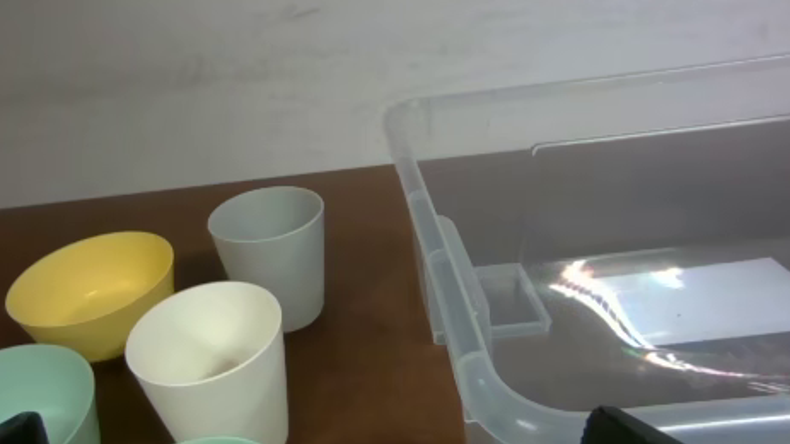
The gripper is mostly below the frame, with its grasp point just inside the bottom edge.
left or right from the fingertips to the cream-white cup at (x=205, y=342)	left
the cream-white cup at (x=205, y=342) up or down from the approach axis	down
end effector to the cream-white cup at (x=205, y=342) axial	18.3 cm
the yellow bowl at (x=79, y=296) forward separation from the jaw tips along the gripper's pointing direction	30.9 cm
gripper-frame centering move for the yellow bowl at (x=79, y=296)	left by 19.6 cm, then down by 16.1 cm
